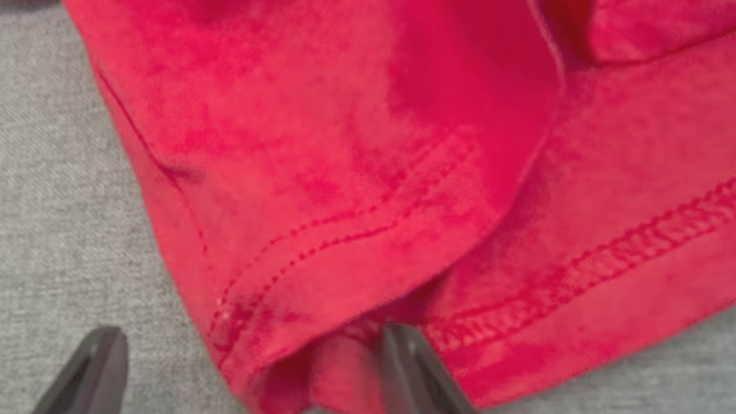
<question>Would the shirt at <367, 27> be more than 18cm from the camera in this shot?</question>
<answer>No.</answer>
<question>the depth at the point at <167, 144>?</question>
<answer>10.9cm.</answer>
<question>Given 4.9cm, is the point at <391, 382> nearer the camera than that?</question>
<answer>No.</answer>
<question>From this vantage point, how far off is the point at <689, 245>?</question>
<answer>10.8cm.</answer>
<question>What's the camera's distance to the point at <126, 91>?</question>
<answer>11.3cm.</answer>
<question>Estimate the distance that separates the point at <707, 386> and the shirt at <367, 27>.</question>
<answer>7.8cm.</answer>
